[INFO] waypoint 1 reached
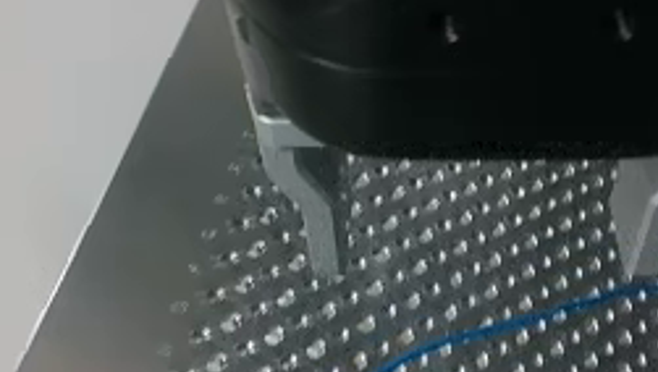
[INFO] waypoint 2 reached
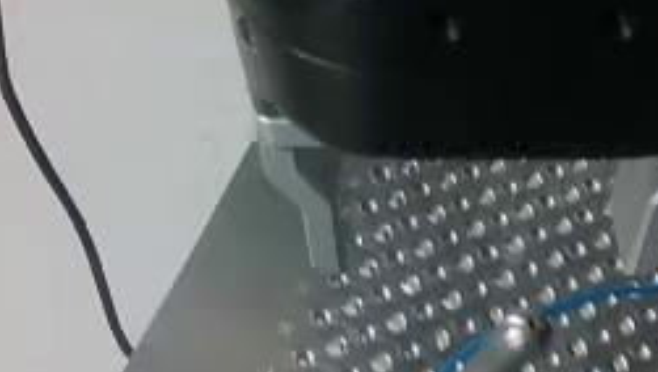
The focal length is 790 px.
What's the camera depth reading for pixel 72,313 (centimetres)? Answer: 32.8 centimeters
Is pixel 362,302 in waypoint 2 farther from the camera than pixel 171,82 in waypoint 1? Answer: no
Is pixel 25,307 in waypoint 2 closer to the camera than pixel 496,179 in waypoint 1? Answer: yes
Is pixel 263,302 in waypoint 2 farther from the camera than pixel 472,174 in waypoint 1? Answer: no
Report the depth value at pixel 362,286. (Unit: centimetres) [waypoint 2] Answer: 34.3 centimeters
